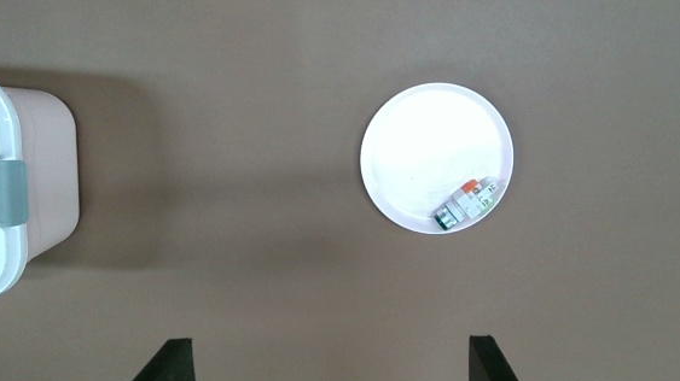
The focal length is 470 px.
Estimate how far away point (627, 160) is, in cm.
57.4
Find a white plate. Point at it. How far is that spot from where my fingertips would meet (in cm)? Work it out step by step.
Where the fingertips would meet: pixel (332, 345), depth ~ 16.4 cm
White plate: pixel (436, 138), depth ~ 57.5 cm
Forward = object depth - fingertip depth = 57.5 - 16.4 = 41.1 cm
Right of the fingertips ~ 10.1 cm
Down from the fingertips ~ -10.6 cm
Total distance = sqrt(forward**2 + right**2 + down**2) = sqrt(41.1**2 + 10.1**2 + (-10.6)**2) = 43.6 cm
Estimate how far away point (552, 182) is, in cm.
58.2
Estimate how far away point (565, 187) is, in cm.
58.2
